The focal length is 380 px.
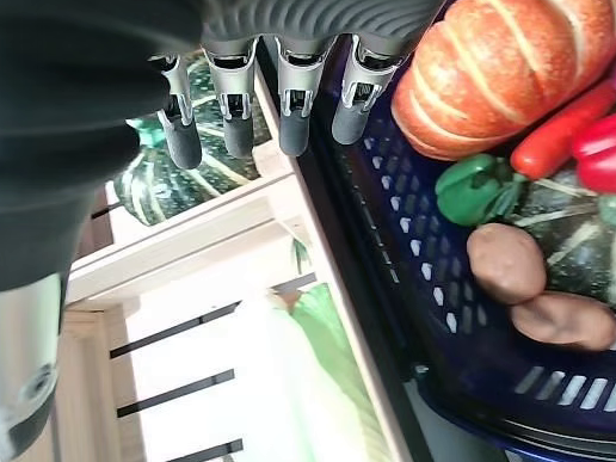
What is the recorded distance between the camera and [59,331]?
75mm

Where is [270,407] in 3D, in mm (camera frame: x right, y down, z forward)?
(-40, 187, 393)

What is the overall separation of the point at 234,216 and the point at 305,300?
119mm

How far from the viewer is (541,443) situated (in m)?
0.313

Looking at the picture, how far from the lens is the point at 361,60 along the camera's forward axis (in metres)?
0.127

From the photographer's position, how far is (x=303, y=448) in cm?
37.2

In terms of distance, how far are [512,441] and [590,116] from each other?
0.311 meters

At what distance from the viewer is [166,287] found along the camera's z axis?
0.539m

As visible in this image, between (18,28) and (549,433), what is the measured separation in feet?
1.312

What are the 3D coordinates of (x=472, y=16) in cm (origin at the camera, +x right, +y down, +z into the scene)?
(14.7, -19.5, 37.1)

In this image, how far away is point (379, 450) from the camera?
343mm

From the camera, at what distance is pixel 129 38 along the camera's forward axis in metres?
0.053

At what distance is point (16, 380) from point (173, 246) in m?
0.374

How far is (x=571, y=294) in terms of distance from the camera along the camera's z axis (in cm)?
46.3

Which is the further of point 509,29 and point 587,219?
point 587,219

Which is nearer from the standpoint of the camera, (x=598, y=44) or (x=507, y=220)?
(x=598, y=44)

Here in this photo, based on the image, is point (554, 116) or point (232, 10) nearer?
point (232, 10)
